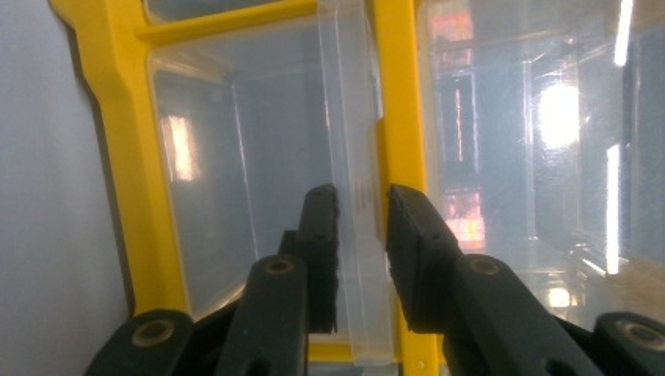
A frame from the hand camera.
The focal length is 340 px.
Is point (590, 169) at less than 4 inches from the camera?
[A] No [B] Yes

A

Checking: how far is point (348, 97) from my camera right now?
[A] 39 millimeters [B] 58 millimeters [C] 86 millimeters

C

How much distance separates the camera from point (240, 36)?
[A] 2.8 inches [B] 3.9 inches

B

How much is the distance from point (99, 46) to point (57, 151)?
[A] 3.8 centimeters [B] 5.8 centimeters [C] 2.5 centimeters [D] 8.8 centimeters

A

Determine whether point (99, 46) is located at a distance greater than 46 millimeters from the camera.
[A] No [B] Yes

B

